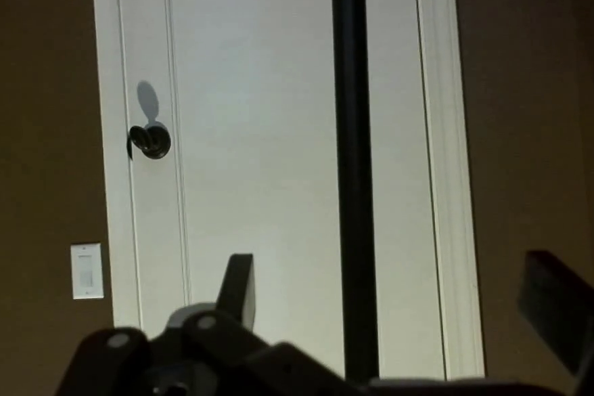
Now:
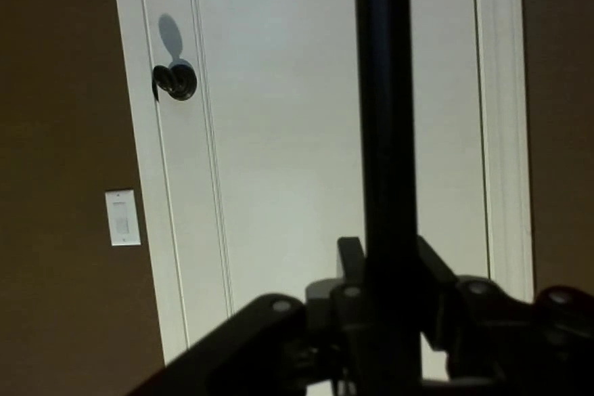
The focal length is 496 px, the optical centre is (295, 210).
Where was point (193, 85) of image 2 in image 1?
[166, 145]
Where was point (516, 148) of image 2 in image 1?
[462, 211]
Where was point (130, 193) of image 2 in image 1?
[96, 247]
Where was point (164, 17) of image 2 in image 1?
[142, 83]
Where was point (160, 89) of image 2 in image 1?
[134, 148]
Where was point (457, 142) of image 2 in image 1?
[410, 204]
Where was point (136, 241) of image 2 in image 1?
[100, 294]
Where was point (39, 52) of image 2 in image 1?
[16, 109]
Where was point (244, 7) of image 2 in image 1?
[219, 78]
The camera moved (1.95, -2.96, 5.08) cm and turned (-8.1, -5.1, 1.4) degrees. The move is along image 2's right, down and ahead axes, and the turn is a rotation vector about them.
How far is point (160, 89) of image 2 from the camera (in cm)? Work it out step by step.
Match in image 1: (134, 148)
Lens distortion: small
Without the rotation = (134, 148) rotated by (8.1, 5.1, -1.4) degrees = (176, 81)
Disparity in x = 176 − 160 = 16 px
Pixels from centre = 176 − 295 = -119 px
Depth = (focal length × move right − pixels from centre × move ahead) ÷ disparity = (496 × 1.95 − (-119) × 5.08) ÷ 16 = (967.2 − (-604.52)) ÷ 16 = 1571.72 ÷ 16 = 98.2 cm
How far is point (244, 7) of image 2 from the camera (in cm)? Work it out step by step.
Match in image 1: (219, 78)
Lens distortion: small
Without the rotation = (219, 78) rotated by (8.1, 5.1, -1.4) degrees = (257, 3)
Disparity in x = 257 − 244 = 13 px
Pixels from centre = 257 − 295 = -38 px
Depth = (focal length × move right − pixels from centre × move ahead) ÷ disparity = (496 × 1.95 − (-38) × 5.08) ÷ 13 = (967.2 − (-193.04)) ÷ 13 = 1160.24 ÷ 13 = 89.2 cm
